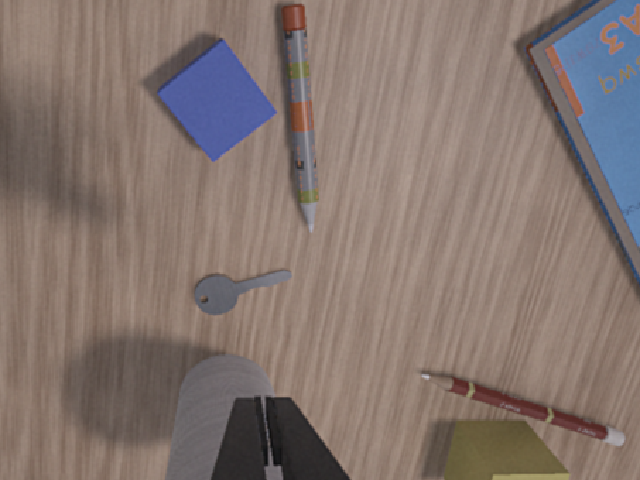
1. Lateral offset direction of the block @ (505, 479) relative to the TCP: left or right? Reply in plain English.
The answer is right.
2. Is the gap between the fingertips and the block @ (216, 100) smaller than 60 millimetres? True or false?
false
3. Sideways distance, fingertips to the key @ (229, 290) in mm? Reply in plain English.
Looks like 8 millimetres to the left.
